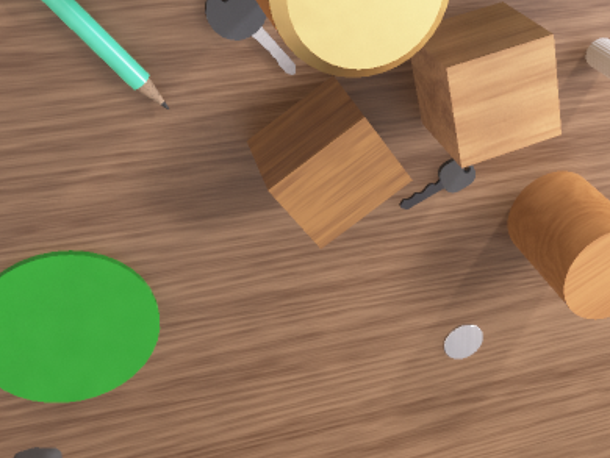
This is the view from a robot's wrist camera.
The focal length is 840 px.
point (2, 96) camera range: 35.2 cm
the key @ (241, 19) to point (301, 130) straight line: 5.3 cm
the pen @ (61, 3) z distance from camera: 33.0 cm
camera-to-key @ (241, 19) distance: 35.5 cm
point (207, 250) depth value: 41.4 cm
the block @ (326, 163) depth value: 34.8 cm
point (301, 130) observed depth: 36.5 cm
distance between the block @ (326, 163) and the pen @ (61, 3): 12.1 cm
